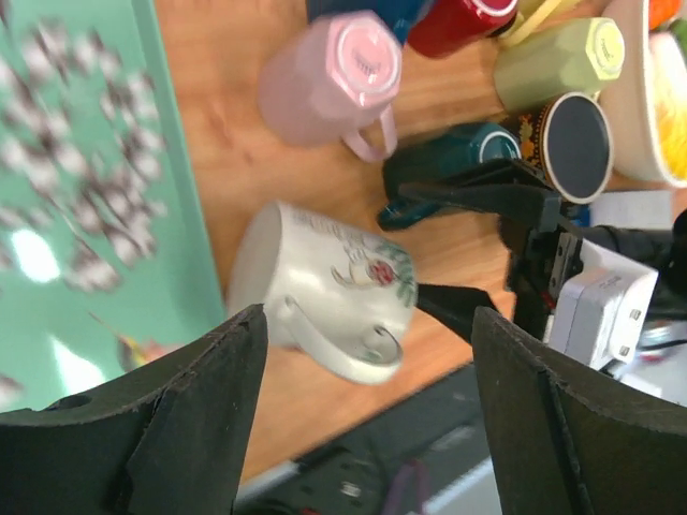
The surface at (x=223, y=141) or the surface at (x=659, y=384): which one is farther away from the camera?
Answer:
surface at (x=659, y=384)
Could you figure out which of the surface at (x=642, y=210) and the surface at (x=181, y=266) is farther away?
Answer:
surface at (x=642, y=210)
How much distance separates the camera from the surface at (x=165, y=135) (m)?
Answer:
0.353
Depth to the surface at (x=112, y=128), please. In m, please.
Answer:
0.337
